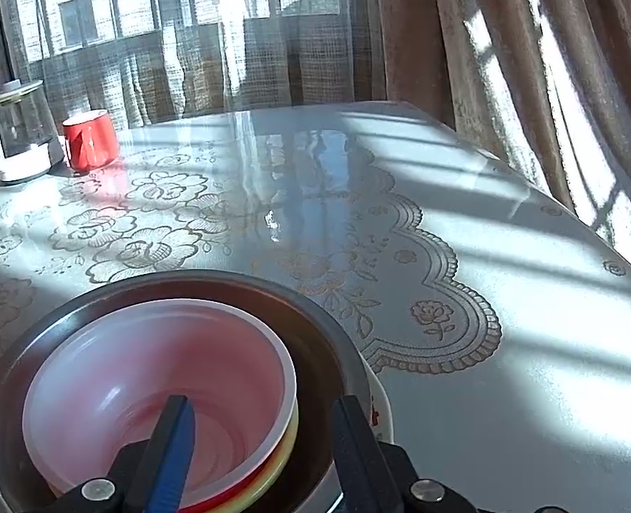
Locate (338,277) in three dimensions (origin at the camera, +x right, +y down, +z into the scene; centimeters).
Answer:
(1.9, 1.7, 36.7)

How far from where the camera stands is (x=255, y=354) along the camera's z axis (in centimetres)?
18.6

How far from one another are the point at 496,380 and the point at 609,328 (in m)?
0.130

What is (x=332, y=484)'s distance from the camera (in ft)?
0.440

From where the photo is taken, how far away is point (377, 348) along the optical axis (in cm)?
29.4

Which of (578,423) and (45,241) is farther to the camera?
(45,241)

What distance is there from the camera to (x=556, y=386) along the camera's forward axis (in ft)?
0.836

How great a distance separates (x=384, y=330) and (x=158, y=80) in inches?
42.12

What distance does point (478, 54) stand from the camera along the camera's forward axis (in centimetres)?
86.0

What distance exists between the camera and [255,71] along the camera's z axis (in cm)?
110.0

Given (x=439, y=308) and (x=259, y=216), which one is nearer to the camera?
(x=439, y=308)

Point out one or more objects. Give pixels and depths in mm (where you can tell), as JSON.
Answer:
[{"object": "translucent white bowl", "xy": [143, 362], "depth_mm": 198}, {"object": "red mug", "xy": [89, 140], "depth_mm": 611}, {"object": "white-and-glass kettle", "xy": [11, 140]}, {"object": "steel bowl", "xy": [0, 391], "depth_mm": 162}]

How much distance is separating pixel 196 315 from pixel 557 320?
274 mm

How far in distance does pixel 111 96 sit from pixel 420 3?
828 mm

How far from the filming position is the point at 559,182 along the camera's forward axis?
0.944m

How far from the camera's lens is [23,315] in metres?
0.331

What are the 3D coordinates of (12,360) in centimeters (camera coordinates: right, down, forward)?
(-14.9, 5.0, 17.6)

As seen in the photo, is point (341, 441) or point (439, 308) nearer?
point (341, 441)
